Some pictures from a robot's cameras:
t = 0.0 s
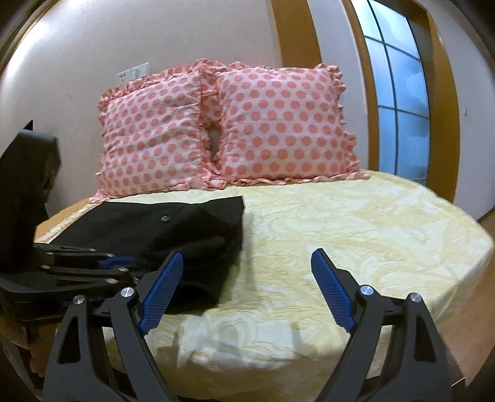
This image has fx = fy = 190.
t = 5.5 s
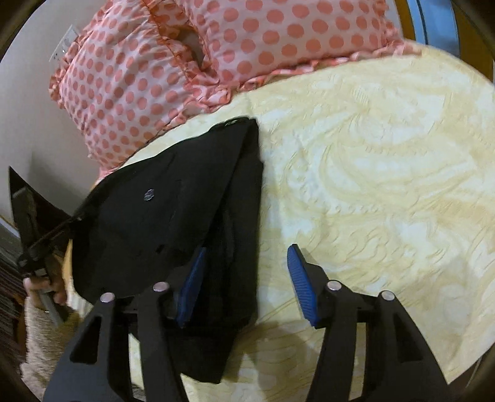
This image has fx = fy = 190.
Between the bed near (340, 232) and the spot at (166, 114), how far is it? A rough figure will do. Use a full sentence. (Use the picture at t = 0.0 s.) The 3D distance between the spot at (166, 114) and the bed near (340, 232) comes to 23 inches.
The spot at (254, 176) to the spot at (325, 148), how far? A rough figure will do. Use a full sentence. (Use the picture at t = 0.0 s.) Measured point to point, the spot at (254, 176) and the spot at (325, 148) are 9 inches apart.
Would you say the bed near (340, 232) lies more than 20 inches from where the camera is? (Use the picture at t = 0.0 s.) Nope.
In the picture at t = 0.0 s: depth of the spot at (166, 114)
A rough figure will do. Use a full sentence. Relative to the camera, the spot at (166, 114) sits at a depth of 21 inches.
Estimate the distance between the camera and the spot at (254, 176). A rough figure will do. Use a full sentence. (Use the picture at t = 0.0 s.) Measured from the camera, the spot at (254, 176) is 21 inches away.
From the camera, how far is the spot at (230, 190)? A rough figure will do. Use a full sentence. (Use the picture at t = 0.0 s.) The range from the camera to the spot at (230, 190) is 19 inches.
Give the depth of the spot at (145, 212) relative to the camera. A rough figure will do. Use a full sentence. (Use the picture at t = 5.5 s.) The picture puts the spot at (145, 212) at a depth of 8 inches.
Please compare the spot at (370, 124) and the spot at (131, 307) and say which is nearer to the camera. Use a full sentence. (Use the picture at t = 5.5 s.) In the comparison between the spot at (370, 124) and the spot at (131, 307), the closer to the camera is the spot at (131, 307).
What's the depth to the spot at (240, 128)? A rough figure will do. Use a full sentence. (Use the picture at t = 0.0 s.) The spot at (240, 128) appears at a camera distance of 20 inches.
